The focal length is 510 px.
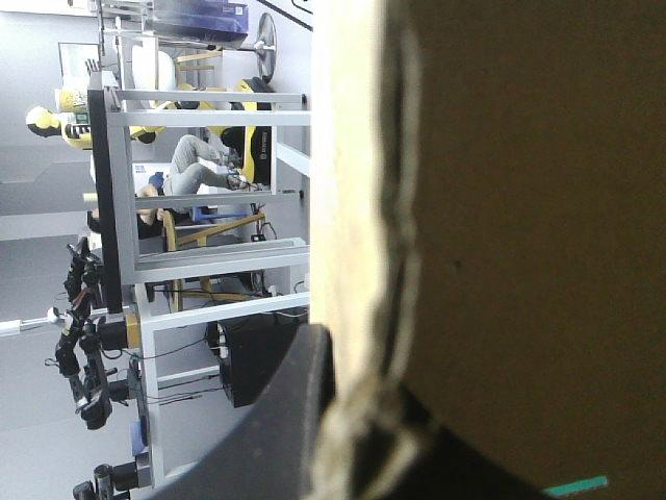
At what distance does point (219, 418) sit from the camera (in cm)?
285.0

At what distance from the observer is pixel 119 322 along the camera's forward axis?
7.103 feet

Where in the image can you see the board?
(520, 208)

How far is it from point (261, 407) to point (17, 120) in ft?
18.15

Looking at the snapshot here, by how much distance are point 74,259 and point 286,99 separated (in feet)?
6.00

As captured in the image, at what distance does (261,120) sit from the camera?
2453 mm

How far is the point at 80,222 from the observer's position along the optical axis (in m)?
5.38

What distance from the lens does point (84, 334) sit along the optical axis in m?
2.11

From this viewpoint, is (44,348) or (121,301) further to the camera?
(44,348)

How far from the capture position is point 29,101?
15.520ft

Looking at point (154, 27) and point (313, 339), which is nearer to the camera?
point (313, 339)

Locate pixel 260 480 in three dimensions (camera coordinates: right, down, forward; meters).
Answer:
(-0.008, 0.030, 0.062)

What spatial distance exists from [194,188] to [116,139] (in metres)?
3.08

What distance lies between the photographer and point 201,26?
8.450 ft

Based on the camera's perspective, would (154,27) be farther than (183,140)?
No

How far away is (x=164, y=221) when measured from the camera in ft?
15.17

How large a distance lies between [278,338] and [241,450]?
2678mm

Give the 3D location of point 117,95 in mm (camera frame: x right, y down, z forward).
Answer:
(-906, -553, 2219)
